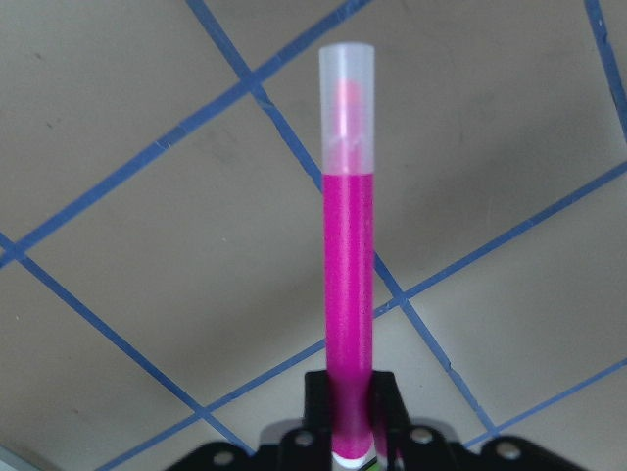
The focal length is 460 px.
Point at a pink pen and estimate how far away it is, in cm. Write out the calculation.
Location: (347, 64)
Edges: (324, 255), (372, 255)
Span in the image = 372 - 324 = 48 px
Real span ~ 1.5 cm
Distance from the camera = focal length * real span / span in the image = 460 * 1.5 / 48 = 14.4 cm
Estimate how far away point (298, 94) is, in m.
0.341
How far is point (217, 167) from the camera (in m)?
0.361
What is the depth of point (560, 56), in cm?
34.7
